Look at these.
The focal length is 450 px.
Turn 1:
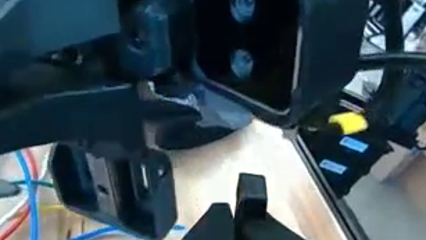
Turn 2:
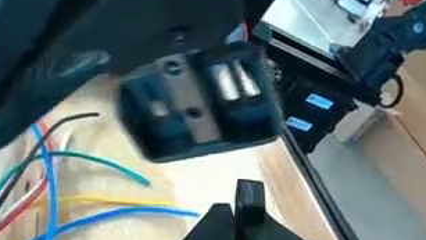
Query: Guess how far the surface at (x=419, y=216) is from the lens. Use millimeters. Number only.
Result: 2482
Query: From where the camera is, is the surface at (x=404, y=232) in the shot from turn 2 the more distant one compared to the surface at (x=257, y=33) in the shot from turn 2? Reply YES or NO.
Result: YES
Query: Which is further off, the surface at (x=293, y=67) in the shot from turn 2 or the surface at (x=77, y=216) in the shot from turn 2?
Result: surface at (x=293, y=67) in the shot from turn 2
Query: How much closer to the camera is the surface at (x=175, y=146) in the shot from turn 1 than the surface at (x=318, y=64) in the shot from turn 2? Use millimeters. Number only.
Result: 299
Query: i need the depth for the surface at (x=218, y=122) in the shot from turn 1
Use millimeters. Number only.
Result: 371
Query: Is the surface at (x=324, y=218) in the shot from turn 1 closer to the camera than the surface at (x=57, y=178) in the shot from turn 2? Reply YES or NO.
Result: NO
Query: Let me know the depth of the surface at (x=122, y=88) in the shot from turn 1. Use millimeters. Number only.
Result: 135
